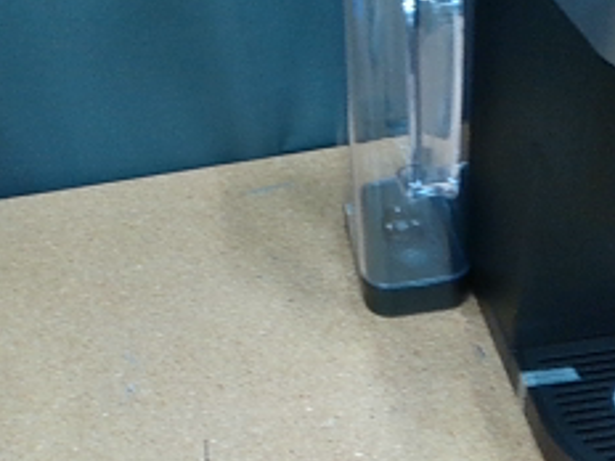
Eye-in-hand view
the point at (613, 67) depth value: 12.2 inches
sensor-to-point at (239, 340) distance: 22.9 inches
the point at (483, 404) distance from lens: 20.7 inches
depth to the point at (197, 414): 21.2 inches
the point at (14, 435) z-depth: 21.2 inches
